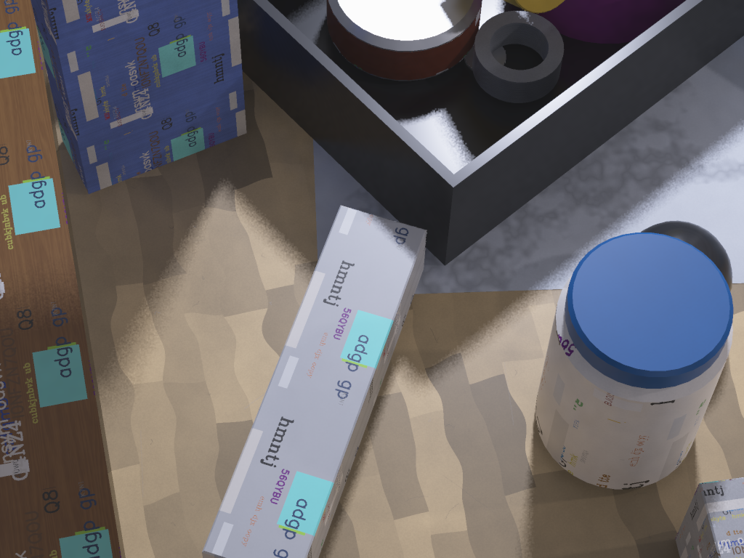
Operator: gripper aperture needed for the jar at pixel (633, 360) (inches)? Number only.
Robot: 3.0
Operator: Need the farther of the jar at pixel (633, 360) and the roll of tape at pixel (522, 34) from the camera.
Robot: roll of tape
